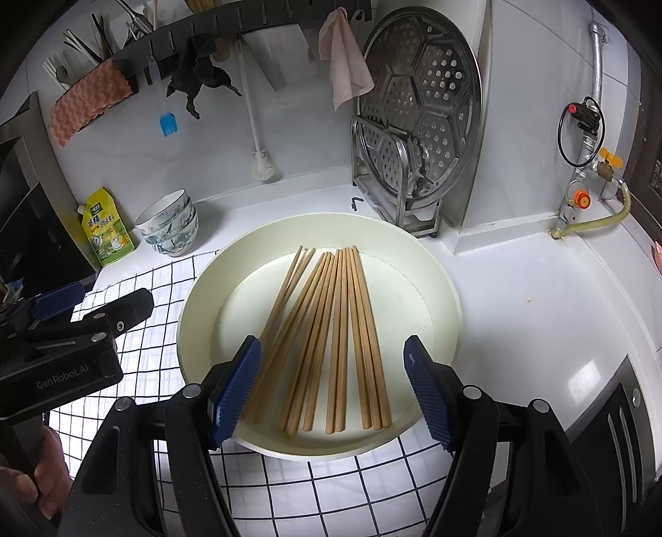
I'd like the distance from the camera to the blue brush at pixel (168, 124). 299 mm
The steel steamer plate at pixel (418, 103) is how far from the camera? 251 mm
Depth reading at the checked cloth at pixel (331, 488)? 188 mm
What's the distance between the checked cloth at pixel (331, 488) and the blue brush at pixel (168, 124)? 552 mm
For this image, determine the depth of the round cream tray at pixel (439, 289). 264 mm
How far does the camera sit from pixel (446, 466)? 187 mm
